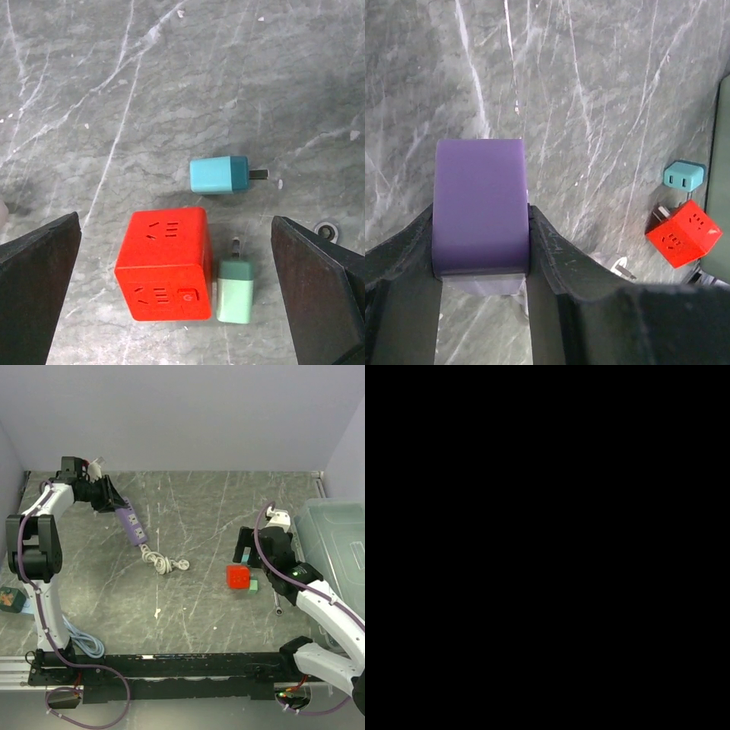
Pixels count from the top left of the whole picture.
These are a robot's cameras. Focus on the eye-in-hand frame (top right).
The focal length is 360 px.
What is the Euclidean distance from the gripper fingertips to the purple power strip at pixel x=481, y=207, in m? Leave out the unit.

0.035

